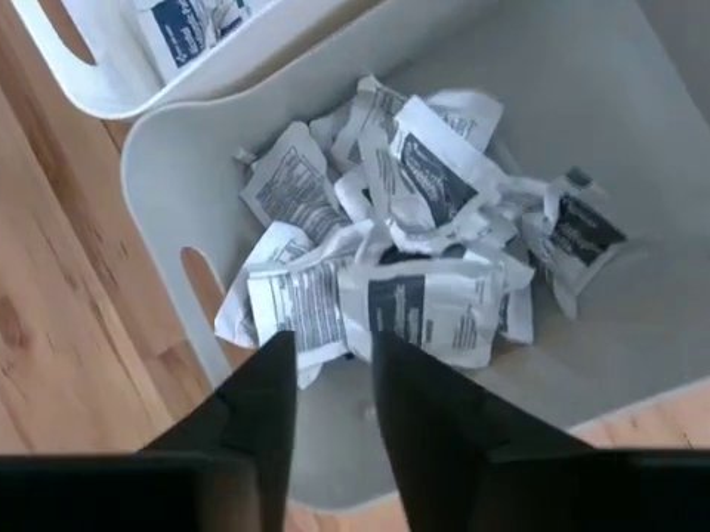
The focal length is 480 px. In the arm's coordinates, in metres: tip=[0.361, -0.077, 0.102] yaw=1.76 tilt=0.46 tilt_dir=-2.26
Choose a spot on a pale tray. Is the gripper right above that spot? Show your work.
Pale tray: pixel (641, 176)
Where the gripper would land: (381, 313)
Offset right in the picture ≈ 0.095 m
Offset up in the picture ≈ 0.052 m
Picture right, in the arm's axes = (cos(yaw), sin(yaw)) = (cos(1.76), sin(1.76)) = (-0.188, 0.982)
Picture up, in the arm's axes = (-sin(yaw), cos(yaw)) = (-0.982, -0.188)
Move = offset right × picture right + offset up × picture up = 0.095 × (-0.188, 0.982) + 0.052 × (-0.982, -0.188) = (-0.069, 0.084) m
Goal = tip + move = (0.361, -0.077) + (-0.069, 0.084) = (0.292, 0.007) m
Distance to move = √((-0.069)² + 0.084²) = 0.109 m
Lined up (within 0.02 m)? 0.109 ≥ 0.02, so no
